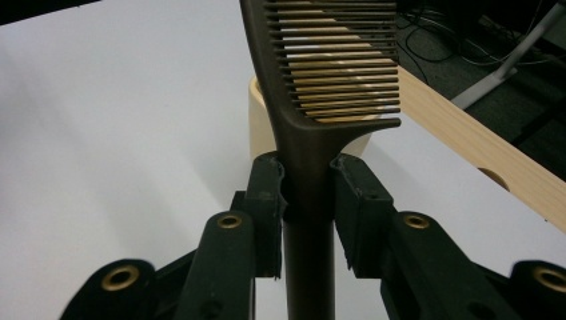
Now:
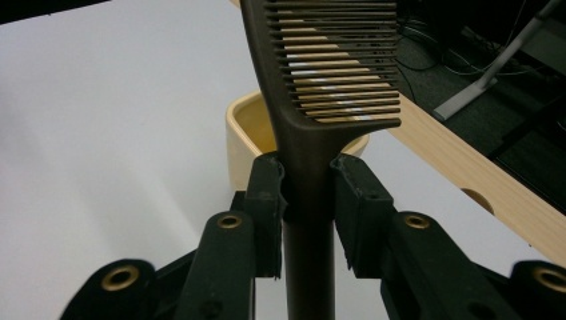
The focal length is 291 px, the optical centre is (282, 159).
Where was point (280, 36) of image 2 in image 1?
moved
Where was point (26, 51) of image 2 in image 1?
[59, 40]
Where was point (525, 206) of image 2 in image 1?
[542, 184]
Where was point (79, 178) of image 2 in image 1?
[111, 154]
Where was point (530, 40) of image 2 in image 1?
[552, 27]
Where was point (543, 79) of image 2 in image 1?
out of view
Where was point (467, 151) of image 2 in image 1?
[483, 132]
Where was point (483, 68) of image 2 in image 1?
[502, 58]
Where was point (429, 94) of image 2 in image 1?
[445, 85]
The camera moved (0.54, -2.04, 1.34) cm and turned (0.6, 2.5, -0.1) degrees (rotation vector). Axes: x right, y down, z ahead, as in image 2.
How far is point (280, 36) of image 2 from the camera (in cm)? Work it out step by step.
Same point in image 1: it moved, so can't triangulate
Depth: about 9.4 cm
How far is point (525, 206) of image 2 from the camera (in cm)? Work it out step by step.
Same point in image 1: (542, 184)
Lens distortion: small
Without the rotation = (542, 184) rotated by (-0.6, -2.5, 0.1) degrees = (520, 187)
Parallax in y = 187 - 206 = -19 px
Pixels from centre = 187 - 159 = 28 px
Depth = (focal length * move down - pixels from centre * move ahead) / parallax = (291 * (-2.04) - 28 * 1.34) / (-19) = (-593.64 - 37.52) / (-19) = -631.16 / (-19) = 33.2 cm
